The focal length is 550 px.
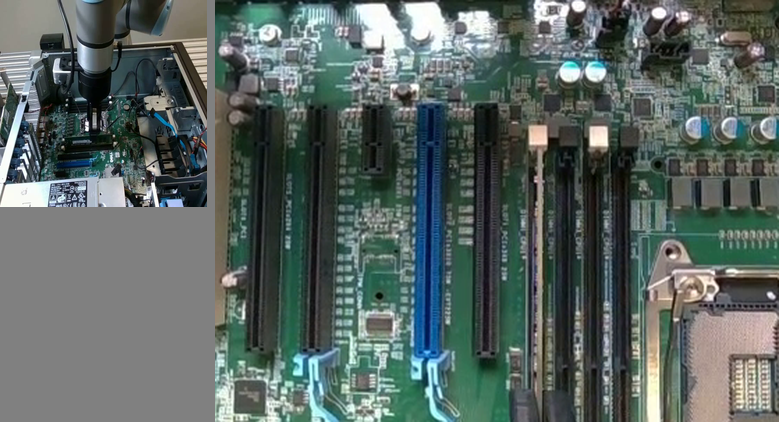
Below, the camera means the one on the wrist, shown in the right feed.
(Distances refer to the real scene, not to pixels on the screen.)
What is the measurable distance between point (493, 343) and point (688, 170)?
95 millimetres

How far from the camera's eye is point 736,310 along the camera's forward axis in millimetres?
197

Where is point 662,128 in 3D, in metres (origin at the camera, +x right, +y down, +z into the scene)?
(0.062, -0.031, 0.203)

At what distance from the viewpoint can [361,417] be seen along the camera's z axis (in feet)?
0.66

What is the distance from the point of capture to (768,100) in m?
0.20

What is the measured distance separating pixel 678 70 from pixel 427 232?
11.1 cm

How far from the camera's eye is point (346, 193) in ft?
0.67

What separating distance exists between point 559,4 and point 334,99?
0.305ft

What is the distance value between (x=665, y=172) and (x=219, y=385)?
18.3cm

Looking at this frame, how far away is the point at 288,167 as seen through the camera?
206mm

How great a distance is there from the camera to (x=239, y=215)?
205 mm

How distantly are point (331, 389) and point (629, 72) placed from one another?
161 mm

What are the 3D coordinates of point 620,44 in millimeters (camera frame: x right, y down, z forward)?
(47, -63, 205)

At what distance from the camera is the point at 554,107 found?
205 millimetres

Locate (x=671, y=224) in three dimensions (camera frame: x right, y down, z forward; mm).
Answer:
(64, 5, 201)

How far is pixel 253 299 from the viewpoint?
196mm

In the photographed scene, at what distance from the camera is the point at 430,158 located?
0.651 feet

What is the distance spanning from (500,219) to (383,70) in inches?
2.86
